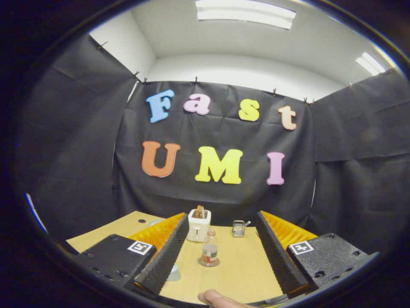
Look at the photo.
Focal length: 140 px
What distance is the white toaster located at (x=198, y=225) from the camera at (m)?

0.583 m.

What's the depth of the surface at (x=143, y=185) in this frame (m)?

Maybe 1.004 m.

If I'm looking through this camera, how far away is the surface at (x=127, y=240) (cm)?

Roughly 6.7 cm.

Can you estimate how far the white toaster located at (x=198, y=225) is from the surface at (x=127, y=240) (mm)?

Close to 607 mm.

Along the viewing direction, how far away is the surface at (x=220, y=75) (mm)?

It's about 1259 mm away.

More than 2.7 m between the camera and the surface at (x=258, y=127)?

No

